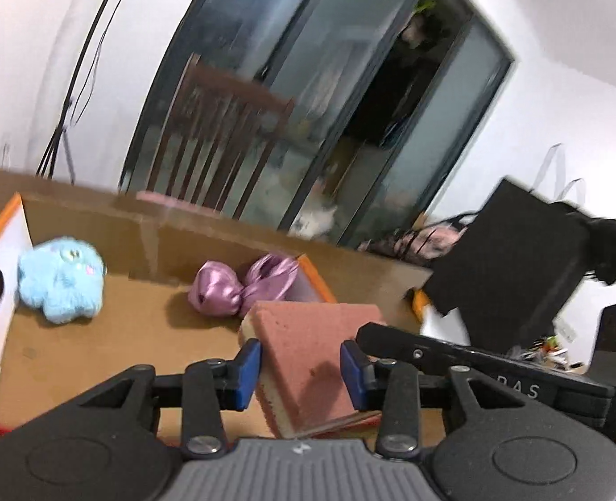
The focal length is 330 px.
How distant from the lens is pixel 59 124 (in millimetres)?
1137

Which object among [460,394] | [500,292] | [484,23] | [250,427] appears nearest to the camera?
[460,394]

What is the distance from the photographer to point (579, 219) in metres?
0.418

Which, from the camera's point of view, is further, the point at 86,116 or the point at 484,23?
the point at 484,23

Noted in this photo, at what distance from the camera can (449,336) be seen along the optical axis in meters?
0.561

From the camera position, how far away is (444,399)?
8.7 cm

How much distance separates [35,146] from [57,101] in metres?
0.276

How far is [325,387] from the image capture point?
0.141 m

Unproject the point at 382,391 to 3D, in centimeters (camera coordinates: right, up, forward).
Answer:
(2.3, -4.4, 9.6)

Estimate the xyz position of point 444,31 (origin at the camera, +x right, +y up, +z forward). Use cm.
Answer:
(115.2, 186.2, 219.8)

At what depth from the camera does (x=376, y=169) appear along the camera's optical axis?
2.478 meters

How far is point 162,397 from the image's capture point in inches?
3.41

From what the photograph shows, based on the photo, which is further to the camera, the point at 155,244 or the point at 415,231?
the point at 415,231

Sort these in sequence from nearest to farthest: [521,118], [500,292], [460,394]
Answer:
[460,394]
[500,292]
[521,118]

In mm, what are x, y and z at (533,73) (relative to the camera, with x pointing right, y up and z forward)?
(2032, 1631, 2180)

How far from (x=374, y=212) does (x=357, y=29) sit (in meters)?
1.434

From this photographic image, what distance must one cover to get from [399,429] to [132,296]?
11.82 inches

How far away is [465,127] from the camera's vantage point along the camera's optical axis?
2439mm

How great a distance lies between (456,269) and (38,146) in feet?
6.297

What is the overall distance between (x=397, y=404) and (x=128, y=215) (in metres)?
0.300

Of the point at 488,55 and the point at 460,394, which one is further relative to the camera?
the point at 488,55

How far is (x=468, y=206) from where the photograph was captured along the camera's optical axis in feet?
8.539

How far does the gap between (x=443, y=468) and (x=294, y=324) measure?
0.110 m
